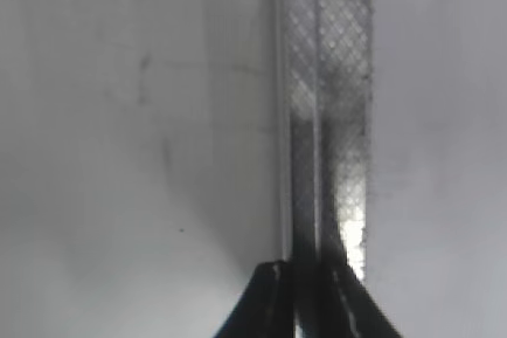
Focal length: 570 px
how much left or right till im lined up with the silver frame strip at x=325, y=68
0.2 inches to the right, roughly.
vertical offset, wrist-cam image, gripper line to the silver frame strip at x=325, y=68
1.9 inches up in the tool frame.
Tell me the distance from the viewpoint to the silver frame strip at x=325, y=68.
Maybe 4.3 inches.
